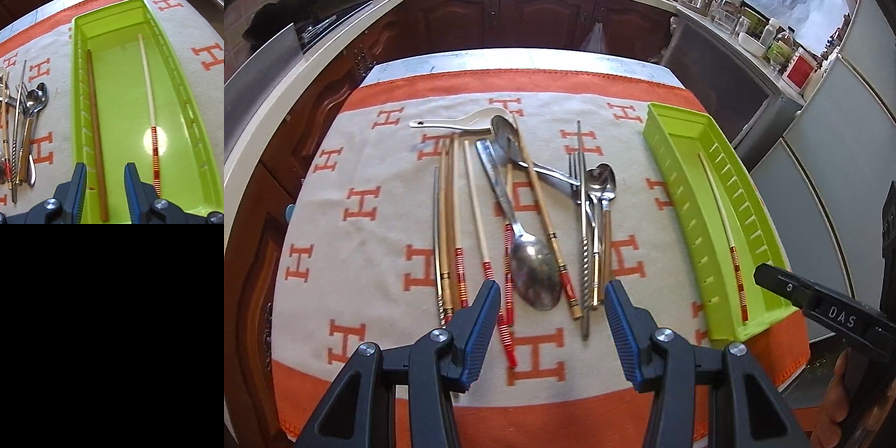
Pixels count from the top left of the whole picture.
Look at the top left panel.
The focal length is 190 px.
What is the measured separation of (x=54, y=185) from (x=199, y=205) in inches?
6.38

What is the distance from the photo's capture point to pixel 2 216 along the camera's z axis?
0.200 feet

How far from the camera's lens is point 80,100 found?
204 millimetres

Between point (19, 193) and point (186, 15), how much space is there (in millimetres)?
373

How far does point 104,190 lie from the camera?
0.179m

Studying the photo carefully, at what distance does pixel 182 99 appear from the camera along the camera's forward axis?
184 millimetres

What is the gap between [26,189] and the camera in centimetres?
21.0

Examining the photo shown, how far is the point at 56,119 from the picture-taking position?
245 millimetres

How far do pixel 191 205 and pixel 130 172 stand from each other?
9.1 centimetres

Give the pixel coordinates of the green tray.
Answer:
(171, 80)

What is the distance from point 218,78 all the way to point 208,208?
0.491ft

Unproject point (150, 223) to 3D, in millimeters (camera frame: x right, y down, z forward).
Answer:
(18, 48, 70)

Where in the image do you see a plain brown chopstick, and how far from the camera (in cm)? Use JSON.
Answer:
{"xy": [97, 129], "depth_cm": 21.3}

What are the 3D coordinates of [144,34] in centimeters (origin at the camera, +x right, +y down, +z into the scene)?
(5.0, -11.8, 26.7)

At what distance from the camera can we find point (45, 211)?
0.068m

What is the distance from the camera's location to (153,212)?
0.246 feet

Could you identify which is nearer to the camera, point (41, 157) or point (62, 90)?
point (41, 157)

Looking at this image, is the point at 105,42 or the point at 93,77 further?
the point at 105,42

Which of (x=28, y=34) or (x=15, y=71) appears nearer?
(x=15, y=71)
